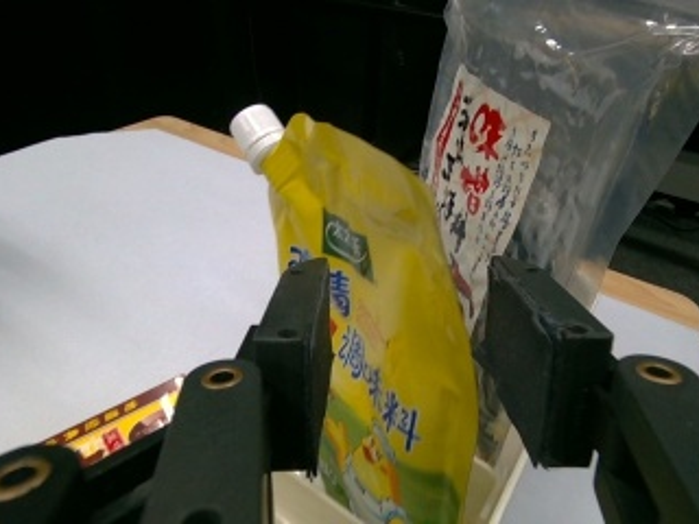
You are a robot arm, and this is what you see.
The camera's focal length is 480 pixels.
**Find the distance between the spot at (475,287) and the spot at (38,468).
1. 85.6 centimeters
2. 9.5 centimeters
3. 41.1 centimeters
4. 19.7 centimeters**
4. 19.7 centimeters

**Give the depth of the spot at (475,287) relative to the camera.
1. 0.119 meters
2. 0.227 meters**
2. 0.227 meters

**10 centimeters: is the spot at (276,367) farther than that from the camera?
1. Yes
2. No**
2. No

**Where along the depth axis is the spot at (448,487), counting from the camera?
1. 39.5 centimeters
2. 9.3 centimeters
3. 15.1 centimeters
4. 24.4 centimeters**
3. 15.1 centimeters

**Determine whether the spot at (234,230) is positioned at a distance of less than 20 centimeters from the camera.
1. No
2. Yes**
1. No

